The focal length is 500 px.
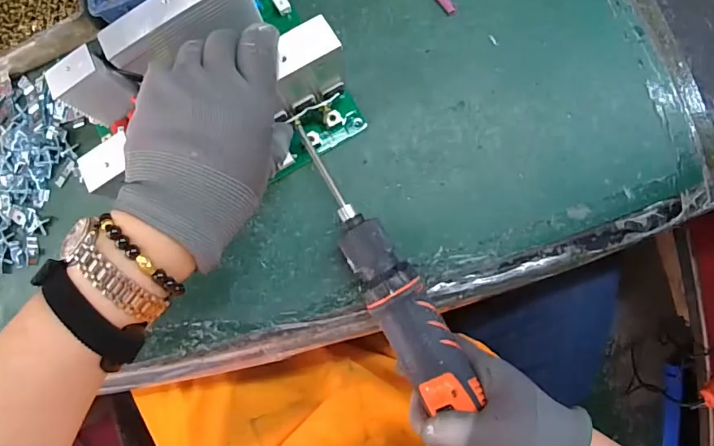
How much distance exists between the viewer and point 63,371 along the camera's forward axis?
0.229m

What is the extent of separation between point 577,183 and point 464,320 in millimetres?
237

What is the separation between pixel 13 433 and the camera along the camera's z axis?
0.203m

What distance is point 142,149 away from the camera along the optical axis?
0.844 ft

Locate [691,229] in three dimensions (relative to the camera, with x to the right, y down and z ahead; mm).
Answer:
(617, 18, 766)

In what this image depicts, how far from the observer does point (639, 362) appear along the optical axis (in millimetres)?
997

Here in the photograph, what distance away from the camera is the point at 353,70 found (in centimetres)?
37.2

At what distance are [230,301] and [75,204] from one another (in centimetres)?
16.2

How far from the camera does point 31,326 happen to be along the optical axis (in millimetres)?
229

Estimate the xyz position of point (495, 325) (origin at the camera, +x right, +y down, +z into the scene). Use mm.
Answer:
(149, 110, 515)

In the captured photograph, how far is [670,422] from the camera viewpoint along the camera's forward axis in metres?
0.984

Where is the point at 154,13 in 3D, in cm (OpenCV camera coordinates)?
(-13.1, -13.7, 28.7)

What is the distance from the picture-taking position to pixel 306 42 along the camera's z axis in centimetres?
28.6

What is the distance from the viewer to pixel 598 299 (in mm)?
465
